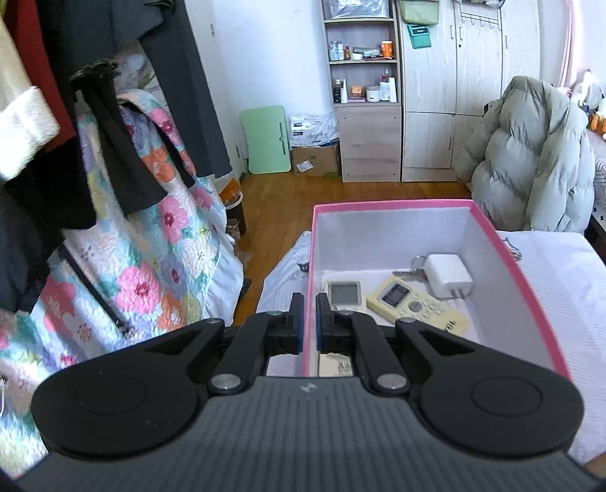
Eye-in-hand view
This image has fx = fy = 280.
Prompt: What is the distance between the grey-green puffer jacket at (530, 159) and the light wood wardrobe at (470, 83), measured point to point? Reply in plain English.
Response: Just about 1.139 metres.

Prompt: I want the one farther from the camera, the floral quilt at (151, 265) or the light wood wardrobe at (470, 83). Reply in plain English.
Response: The light wood wardrobe is farther.

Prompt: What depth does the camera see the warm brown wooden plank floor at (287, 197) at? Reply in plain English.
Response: About 2.088 metres.

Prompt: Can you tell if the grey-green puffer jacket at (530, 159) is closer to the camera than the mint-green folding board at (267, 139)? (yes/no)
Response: yes

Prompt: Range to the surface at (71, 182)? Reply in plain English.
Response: 0.378 metres.

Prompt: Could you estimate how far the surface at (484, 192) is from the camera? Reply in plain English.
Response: 0.959 metres.

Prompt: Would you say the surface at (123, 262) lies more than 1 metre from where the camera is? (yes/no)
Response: no

